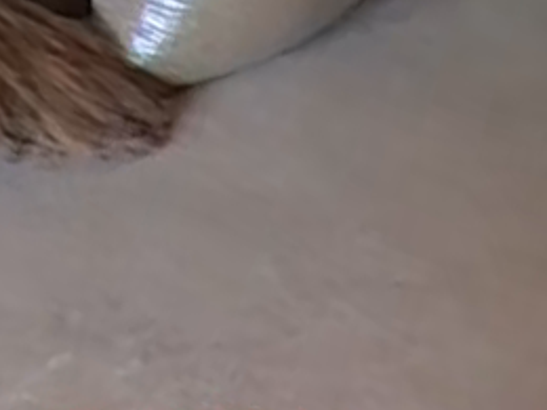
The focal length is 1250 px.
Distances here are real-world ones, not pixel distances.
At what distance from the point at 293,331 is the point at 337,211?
16.3cm

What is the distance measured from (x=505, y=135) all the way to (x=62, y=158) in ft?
1.71

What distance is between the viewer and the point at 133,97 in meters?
1.39

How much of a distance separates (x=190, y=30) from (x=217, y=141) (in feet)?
0.48

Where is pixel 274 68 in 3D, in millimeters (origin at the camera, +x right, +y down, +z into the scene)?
(1, -160, 1456)

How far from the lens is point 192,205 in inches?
50.72

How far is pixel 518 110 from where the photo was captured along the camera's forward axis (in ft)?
5.11

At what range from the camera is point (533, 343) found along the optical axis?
1.16 metres

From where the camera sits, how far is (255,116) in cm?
138.6

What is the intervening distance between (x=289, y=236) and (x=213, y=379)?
0.20 m

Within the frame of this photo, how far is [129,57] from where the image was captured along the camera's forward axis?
1451 millimetres

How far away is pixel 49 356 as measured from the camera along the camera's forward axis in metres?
1.15

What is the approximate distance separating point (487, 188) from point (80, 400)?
49.4 cm

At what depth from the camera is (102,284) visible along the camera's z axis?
1226 mm

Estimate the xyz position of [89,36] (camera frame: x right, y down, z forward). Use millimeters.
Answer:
(-209, -191, 1406)

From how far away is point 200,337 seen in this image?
1.17 m

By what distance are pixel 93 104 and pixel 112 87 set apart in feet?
0.11

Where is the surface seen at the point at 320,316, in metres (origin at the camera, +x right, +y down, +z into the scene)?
(0.044, 0.103, 1.181)
